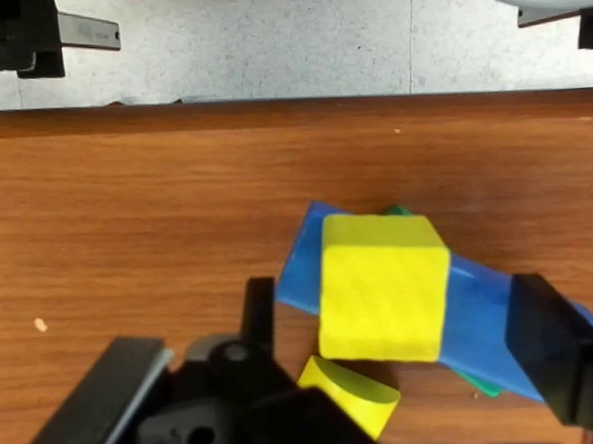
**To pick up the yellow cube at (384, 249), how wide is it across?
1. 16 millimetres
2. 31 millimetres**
2

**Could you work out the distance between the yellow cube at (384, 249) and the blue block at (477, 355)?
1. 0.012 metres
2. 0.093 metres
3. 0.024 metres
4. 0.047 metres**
4

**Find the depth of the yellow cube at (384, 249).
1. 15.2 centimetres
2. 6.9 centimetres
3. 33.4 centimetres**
1

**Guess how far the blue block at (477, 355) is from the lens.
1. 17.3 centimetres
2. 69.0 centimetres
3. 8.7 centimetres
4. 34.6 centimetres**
1

